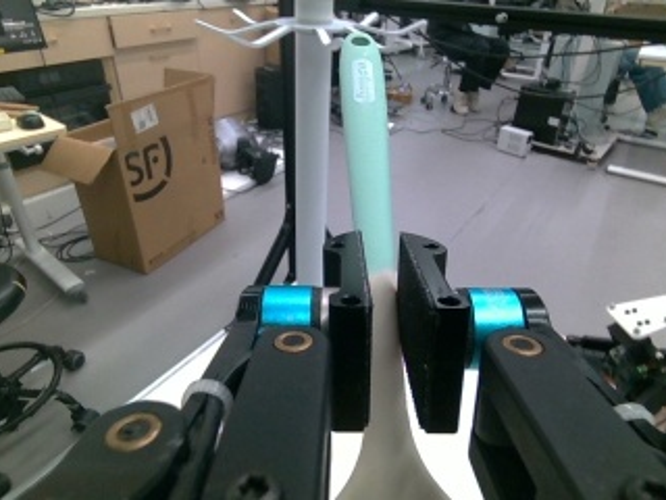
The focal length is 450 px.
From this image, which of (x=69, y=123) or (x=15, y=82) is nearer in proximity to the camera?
(x=15, y=82)

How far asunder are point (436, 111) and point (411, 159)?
1133 mm

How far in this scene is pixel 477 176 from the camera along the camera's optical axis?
2731 mm

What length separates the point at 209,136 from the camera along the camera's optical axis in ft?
6.24

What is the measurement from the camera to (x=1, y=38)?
1.50 meters

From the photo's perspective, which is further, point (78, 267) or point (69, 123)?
point (69, 123)

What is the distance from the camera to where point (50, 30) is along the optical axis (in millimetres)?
2060

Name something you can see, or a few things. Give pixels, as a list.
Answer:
- handle [369,157]

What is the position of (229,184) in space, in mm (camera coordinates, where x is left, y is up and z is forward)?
(557, 356, 2457)

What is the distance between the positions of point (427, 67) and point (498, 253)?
2.93m

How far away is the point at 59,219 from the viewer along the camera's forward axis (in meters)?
2.14

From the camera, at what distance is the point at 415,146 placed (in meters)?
3.15

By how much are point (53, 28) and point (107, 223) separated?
1.06 meters

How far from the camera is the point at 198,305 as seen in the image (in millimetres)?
1655

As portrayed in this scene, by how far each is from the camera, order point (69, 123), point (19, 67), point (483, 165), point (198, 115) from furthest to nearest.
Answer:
point (483, 165) > point (69, 123) > point (19, 67) > point (198, 115)

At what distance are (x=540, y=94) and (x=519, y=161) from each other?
0.46 metres

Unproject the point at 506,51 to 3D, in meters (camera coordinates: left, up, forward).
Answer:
(-1.263, 1.444, 3.252)

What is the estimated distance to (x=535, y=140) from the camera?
310.0 centimetres
